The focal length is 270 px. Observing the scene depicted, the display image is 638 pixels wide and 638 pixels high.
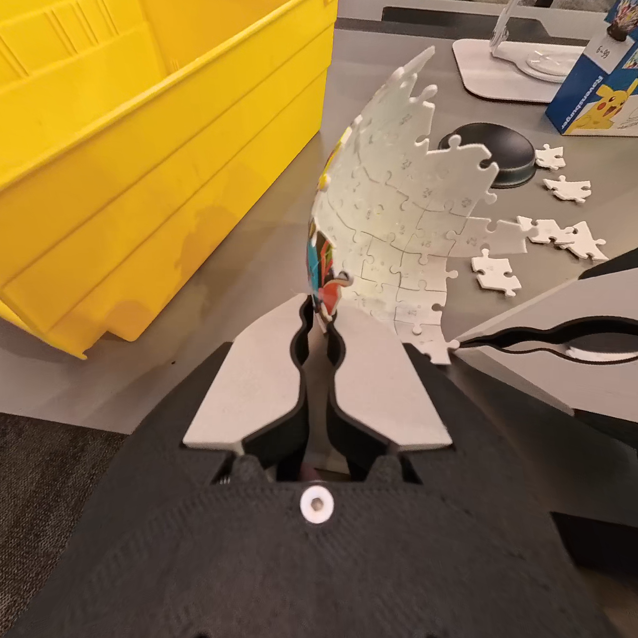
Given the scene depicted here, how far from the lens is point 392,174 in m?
0.137

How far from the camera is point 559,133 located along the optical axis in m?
0.277

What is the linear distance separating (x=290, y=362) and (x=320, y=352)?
77 mm

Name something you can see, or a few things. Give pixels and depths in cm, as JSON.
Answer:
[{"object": "partly built puzzle ball shell", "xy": [390, 207], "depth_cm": 14.7}, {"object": "big yellow bin", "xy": [138, 138], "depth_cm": 10.6}, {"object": "black dome stand", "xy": [510, 150], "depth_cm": 24.0}, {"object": "blue puzzle box", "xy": [593, 86], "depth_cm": 24.4}]

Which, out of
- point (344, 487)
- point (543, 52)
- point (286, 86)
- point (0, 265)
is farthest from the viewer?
point (543, 52)

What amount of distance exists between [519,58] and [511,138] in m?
0.204

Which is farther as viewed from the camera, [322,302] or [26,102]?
[26,102]

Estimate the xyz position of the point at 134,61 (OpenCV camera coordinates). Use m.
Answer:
(-0.179, -0.249, 0.260)

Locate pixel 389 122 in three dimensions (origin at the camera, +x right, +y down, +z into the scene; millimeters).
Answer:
(30, -85, 116)

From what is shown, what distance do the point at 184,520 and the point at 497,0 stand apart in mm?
4252

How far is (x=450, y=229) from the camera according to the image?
6.15 inches

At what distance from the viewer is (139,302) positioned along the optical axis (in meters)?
0.148

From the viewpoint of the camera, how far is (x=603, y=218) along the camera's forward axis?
0.220m

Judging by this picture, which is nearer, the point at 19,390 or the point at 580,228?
the point at 19,390

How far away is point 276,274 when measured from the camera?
0.187m

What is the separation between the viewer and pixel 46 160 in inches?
3.23

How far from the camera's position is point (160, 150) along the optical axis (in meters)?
0.118

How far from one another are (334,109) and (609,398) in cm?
33.4
